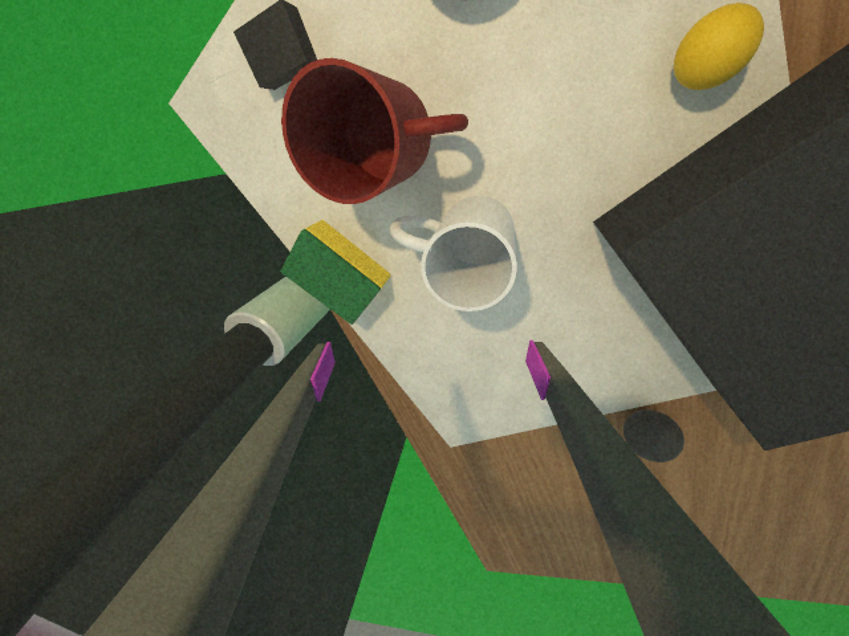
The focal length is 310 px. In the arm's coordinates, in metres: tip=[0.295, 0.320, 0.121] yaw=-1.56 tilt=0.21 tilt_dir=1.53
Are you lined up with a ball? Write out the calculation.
Ball: at (718, 47)
Where the gripper would land: (471, 226)
Gap right in the image: about 0.134 m
Gap up in the image: about 0.117 m
Image right, in the arm's axes = (cos(yaw), sin(yaw)) = (cos(-1.56), sin(-1.56)) = (0.011, -1.000)
Image up, in the arm's axes = (-sin(yaw), cos(yaw)) = (1.000, 0.011)
Move = gap right * image right + gap up * image up = 0.134 * (0.011, -1.000) + 0.117 * (1.000, 0.011) = (0.118, -0.133) m
Target = tip + move = (0.295, 0.320) + (0.118, -0.133) = (0.413, 0.187) m
Distance to move = sqrt(0.118^2 + (-0.133)^2) = 0.178 m
Lined up (within 0.02 m)? 0.178 >= 0.02, so no
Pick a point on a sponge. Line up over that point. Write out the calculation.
Sponge: at (334, 270)
Where the gripper would land: (471, 226)
Gap right in the image: about -0.129 m
Gap up in the image: about -0.042 m
Image right, in the arm's axes = (cos(yaw), sin(yaw)) = (cos(-1.56), sin(-1.56)) = (0.011, -1.000)
Image up, in the arm's axes = (-sin(yaw), cos(yaw)) = (1.000, 0.011)
Move = gap right * image right + gap up * image up = -0.129 * (0.011, -1.000) + (-0.042) * (1.000, 0.011) = (-0.043, 0.129) m
Target = tip + move = (0.295, 0.320) + (-0.043, 0.129) = (0.252, 0.449) m
Distance to move = sqrt((-0.043)^2 + 0.129^2) = 0.136 m
Lined up already (within 0.02 m)? 0.136 >= 0.02, so no
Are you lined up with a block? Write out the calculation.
Block: at (276, 45)
Where the gripper would land: (471, 226)
Gap right in the image: about -0.157 m
Gap up in the image: about 0.134 m
Image right, in the arm's axes = (cos(yaw), sin(yaw)) = (cos(-1.56), sin(-1.56)) = (0.011, -1.000)
Image up, in the arm's axes = (-sin(yaw), cos(yaw)) = (1.000, 0.011)
Move = gap right * image right + gap up * image up = -0.157 * (0.011, -1.000) + 0.134 * (1.000, 0.011) = (0.132, 0.158) m
Target = tip + move = (0.295, 0.320) + (0.132, 0.158) = (0.427, 0.478) m
Distance to move = sqrt(0.132^2 + 0.158^2) = 0.206 m
Lined up (within 0.02 m)? 0.206 >= 0.02, so no
